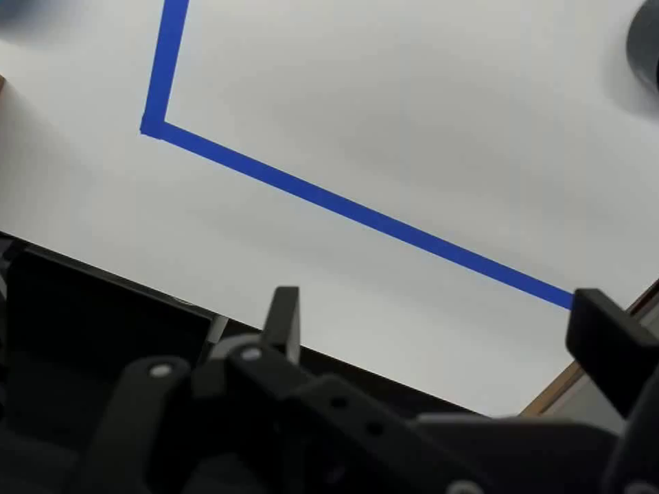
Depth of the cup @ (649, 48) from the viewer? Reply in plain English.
That's 15.8 in.
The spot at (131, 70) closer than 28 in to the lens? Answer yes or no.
Yes.
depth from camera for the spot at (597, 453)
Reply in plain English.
About 3.4 in.
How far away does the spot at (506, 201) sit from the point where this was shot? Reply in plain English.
The depth is 22.3 in.
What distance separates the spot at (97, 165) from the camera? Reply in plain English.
Roughly 24.0 in.
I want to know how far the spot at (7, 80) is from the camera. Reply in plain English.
It's 22.1 in away.
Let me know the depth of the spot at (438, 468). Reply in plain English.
2.9 in or so.
